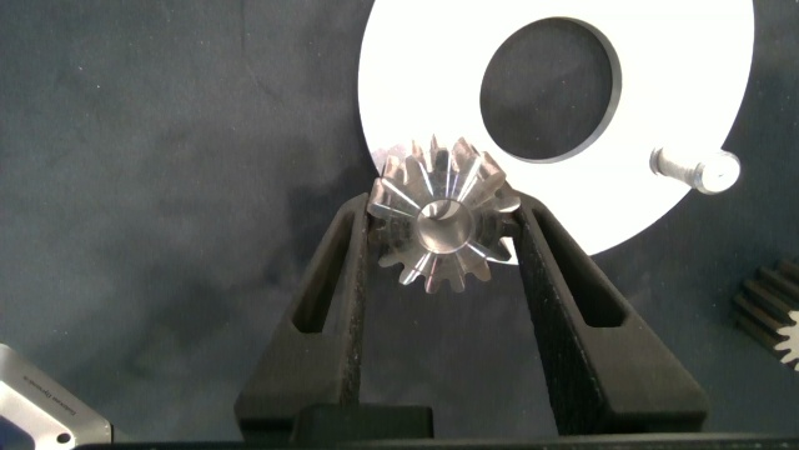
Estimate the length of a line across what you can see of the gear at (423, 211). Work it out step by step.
Physical span ≈ 3.6 cm
Opposite edges: (368, 202), (502, 225)
Span in pixels = √((502 − 368)² + (225 − 202)²) = 136 px
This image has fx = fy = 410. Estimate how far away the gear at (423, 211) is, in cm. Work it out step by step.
Distance = focal length × physical span / span in pixels = 410 × 3.6 / 136 = 10.9 cm
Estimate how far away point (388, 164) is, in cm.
11.8
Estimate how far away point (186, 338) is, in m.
0.20
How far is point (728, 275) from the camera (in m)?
0.17
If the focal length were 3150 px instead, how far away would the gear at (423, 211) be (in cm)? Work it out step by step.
Distance = focal length × physical span / span in pixels = 3150 × 3.6 / 136 = 83.4 cm
